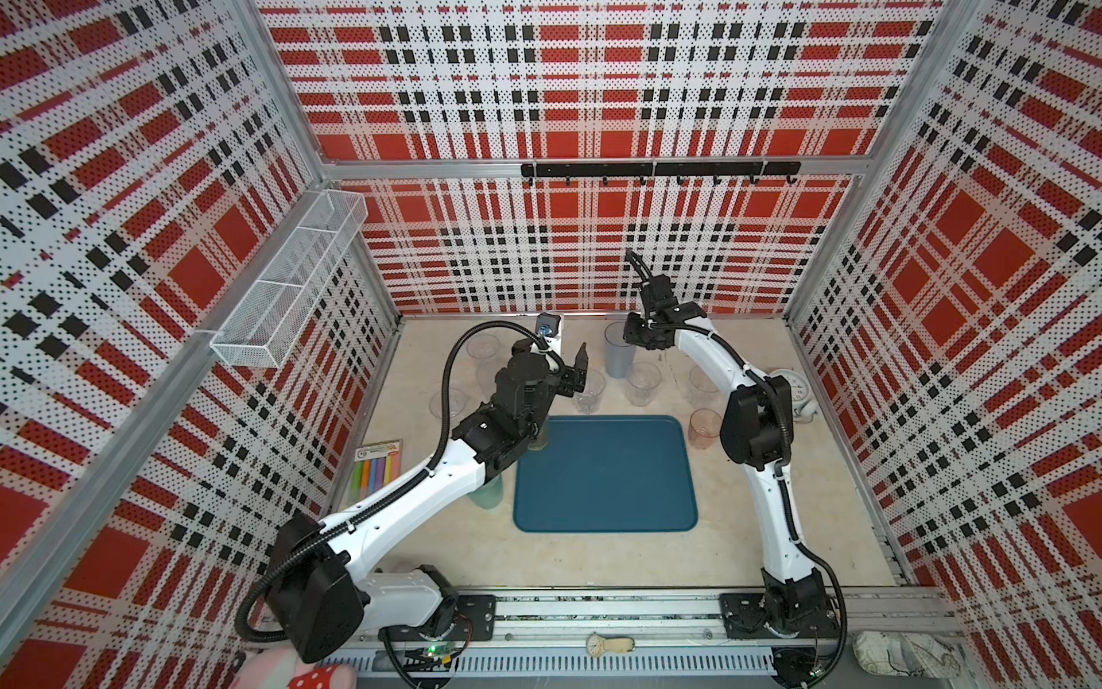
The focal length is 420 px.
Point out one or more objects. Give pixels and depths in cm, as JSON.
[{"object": "black hook rail", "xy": [752, 169], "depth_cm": 90.3}]
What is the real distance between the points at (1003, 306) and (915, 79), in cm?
45.6
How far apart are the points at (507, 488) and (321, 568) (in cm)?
51.9
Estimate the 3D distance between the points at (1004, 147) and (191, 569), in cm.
138.4
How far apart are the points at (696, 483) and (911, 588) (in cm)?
44.2
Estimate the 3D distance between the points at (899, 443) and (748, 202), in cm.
62.1
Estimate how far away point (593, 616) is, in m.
0.761
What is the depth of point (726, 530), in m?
0.852
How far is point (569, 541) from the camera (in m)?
0.840
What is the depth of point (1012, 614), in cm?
65.1
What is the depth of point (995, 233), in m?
0.667
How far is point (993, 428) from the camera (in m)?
0.675
